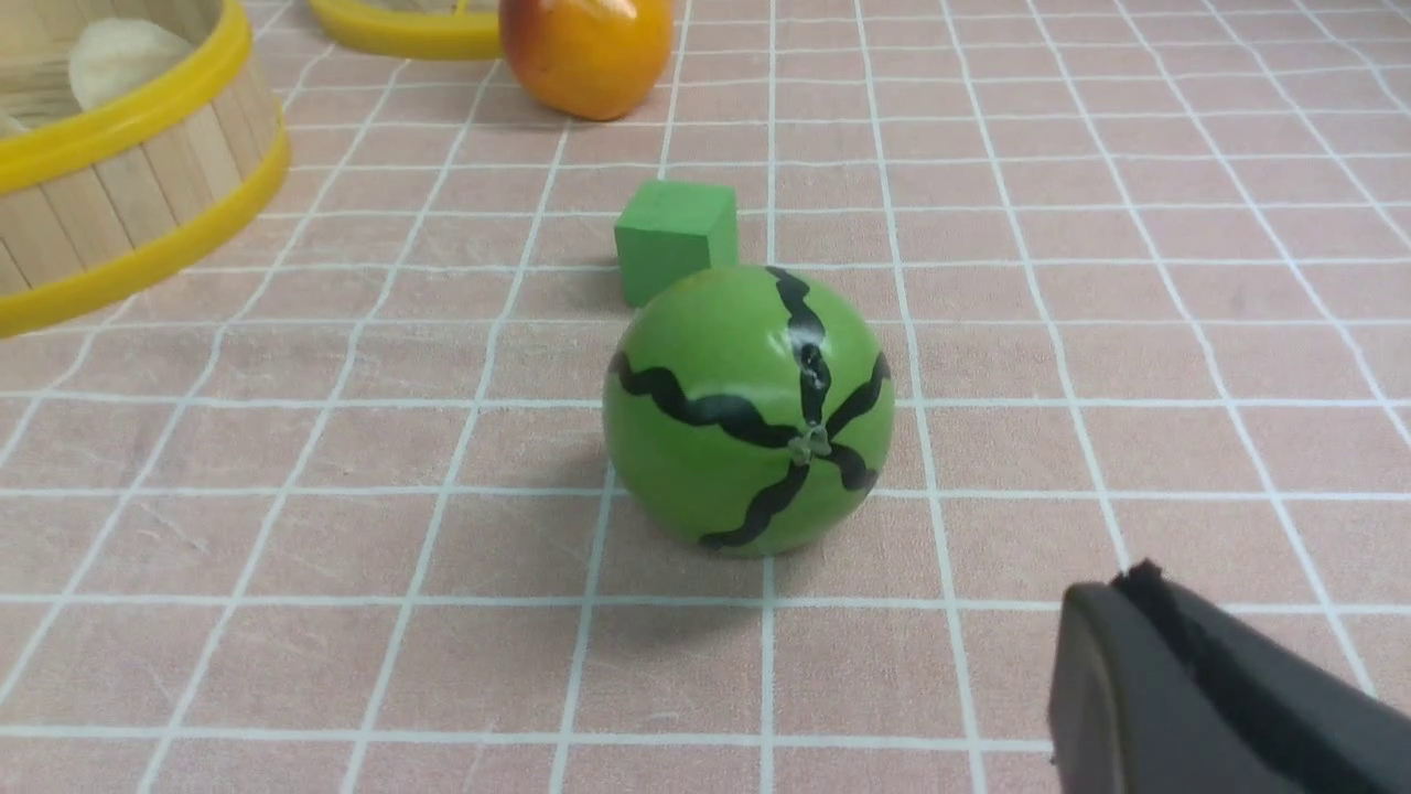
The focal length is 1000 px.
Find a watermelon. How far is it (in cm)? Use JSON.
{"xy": [746, 384], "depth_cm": 22.8}
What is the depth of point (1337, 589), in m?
0.261
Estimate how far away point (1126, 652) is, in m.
0.094
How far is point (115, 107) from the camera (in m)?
0.358
